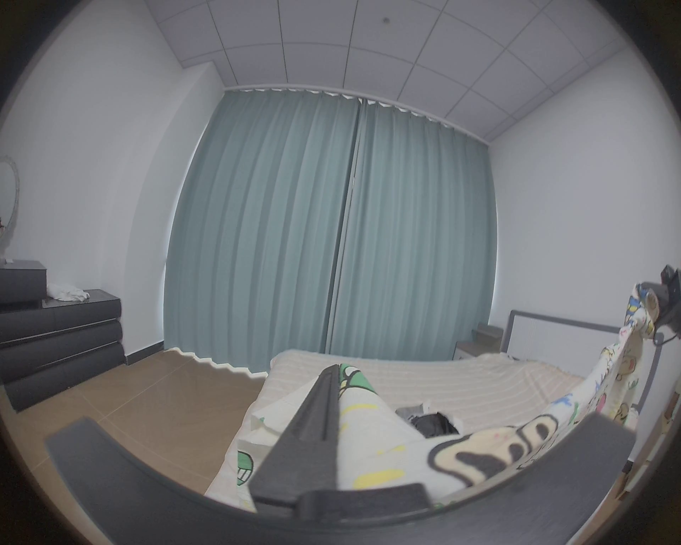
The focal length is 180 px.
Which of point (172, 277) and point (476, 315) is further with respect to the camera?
point (476, 315)

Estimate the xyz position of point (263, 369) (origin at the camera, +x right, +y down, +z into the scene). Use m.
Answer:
(-0.673, 0.848, 1.420)

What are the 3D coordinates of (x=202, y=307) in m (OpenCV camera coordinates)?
(-1.222, 0.308, 1.382)

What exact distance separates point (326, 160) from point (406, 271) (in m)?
1.22

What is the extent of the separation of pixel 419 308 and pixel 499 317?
976mm

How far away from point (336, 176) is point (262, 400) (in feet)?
5.41

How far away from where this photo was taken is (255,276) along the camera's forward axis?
1.43 meters

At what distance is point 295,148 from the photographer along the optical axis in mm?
1462

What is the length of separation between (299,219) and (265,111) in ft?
4.30

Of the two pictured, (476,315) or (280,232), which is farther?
(476,315)

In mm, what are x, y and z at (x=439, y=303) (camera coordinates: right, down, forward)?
(925, 290, 1574)

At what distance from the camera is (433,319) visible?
1566mm

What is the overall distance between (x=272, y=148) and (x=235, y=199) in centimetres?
58.5

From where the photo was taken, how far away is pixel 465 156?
1663mm

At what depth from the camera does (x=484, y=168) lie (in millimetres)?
1690

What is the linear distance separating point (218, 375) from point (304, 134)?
2296 mm

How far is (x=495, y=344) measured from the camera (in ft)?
4.69

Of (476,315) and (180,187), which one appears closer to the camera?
(180,187)

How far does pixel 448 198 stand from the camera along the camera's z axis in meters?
1.61

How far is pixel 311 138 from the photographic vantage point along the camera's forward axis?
58.22 inches

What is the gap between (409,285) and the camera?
1.54m
